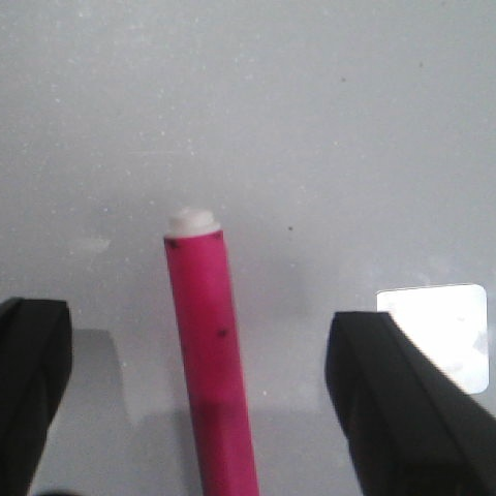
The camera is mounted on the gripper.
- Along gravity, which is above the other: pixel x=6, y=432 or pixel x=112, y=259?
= pixel x=6, y=432
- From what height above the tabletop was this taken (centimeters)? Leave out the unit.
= 14.1
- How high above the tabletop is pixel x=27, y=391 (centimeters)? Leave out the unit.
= 6.2
